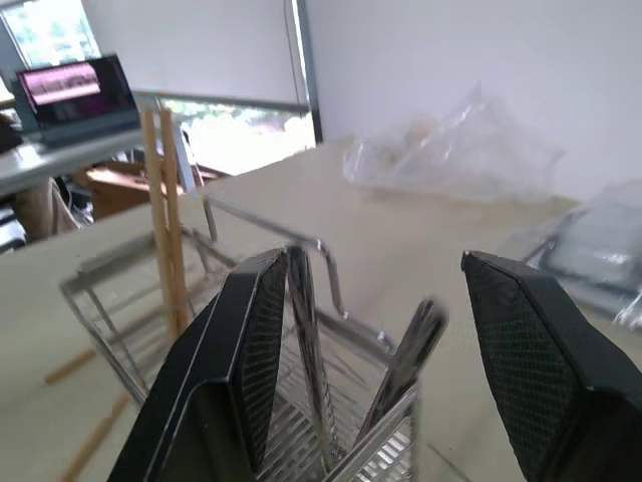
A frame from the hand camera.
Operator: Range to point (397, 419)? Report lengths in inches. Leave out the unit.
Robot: 5.6
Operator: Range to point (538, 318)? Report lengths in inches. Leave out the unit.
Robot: 2.6
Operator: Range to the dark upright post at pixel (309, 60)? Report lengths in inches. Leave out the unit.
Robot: 39.1
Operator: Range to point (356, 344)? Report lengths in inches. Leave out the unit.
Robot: 6.2
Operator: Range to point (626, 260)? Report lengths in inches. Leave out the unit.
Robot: 14.4
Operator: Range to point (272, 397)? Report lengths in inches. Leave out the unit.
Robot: 3.0
